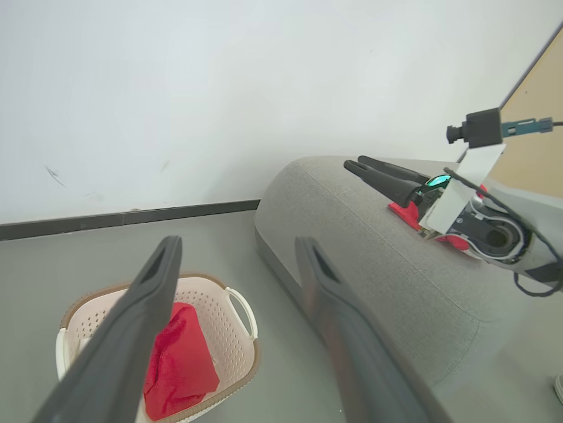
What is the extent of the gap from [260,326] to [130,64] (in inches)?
25.42

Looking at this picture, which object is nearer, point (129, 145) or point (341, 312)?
point (341, 312)

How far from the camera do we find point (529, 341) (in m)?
1.05

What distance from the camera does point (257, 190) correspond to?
1.04 meters

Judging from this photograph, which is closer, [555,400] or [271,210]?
[271,210]

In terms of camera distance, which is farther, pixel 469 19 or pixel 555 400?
pixel 469 19

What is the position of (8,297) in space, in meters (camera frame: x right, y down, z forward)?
(-0.549, 0.176, 0.512)

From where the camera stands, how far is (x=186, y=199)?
0.87 meters

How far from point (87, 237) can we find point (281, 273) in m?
0.52

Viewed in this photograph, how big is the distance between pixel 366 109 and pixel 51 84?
968mm

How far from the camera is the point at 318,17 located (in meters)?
0.73

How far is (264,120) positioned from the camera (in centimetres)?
85.2

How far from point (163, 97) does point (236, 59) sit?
0.20 m

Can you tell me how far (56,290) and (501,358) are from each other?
1.21 metres

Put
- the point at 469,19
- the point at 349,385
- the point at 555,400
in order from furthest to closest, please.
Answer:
the point at 469,19, the point at 555,400, the point at 349,385

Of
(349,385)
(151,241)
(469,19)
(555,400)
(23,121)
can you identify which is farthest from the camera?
(469,19)

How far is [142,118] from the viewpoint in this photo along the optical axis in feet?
2.08

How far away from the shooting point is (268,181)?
1.04m

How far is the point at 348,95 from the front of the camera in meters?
0.99

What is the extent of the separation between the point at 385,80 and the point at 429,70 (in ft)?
0.81

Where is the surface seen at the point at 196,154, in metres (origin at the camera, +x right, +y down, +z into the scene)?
(-0.236, -0.158, 0.786)

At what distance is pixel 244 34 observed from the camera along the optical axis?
0.65 meters

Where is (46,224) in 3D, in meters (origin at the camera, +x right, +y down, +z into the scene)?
(-0.576, 0.033, 0.643)
